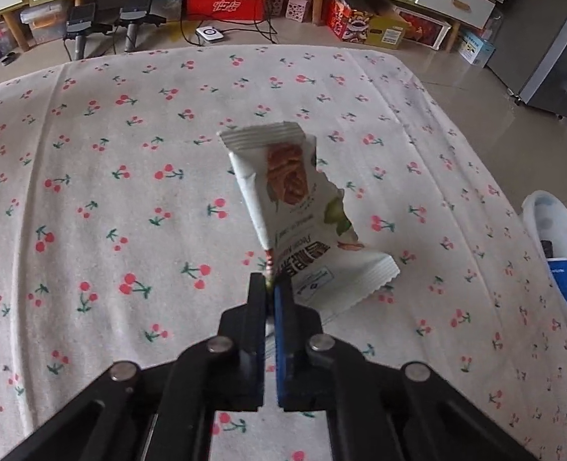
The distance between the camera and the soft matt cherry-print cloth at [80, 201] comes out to 16.0 centimetres.
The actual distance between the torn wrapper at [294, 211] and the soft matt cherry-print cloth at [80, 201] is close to 13.3 centimetres.
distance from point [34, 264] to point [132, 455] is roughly 14.0 centimetres
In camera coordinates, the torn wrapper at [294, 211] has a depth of 12.6 centimetres.
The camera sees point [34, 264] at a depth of 13.3 centimetres.
